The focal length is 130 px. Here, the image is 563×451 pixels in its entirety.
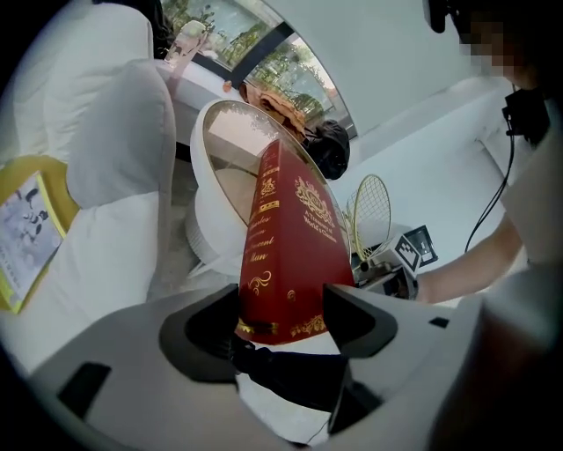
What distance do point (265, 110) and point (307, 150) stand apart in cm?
44.0

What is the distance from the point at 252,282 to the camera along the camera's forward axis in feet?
0.29

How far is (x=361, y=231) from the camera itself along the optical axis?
1.70 meters

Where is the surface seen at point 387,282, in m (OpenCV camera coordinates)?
(0.151, 0.085, 0.150)

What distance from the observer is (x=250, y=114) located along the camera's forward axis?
1.176 ft

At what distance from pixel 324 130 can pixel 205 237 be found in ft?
2.77

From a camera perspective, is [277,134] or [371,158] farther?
[371,158]

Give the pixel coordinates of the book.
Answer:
[286, 239]

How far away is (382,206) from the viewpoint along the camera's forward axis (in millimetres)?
1516

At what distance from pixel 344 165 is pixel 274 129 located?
564 millimetres

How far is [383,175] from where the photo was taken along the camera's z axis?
106.5cm

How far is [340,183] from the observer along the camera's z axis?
1065 mm

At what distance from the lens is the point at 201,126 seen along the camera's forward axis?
0.15 m

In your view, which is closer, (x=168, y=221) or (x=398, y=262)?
(x=398, y=262)

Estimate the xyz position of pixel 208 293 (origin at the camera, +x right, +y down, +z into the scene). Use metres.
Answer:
(-0.041, 0.040, 0.064)

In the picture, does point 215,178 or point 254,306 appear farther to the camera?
point 215,178

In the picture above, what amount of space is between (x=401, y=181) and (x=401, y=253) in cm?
167.1

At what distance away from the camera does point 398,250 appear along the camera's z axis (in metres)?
0.17
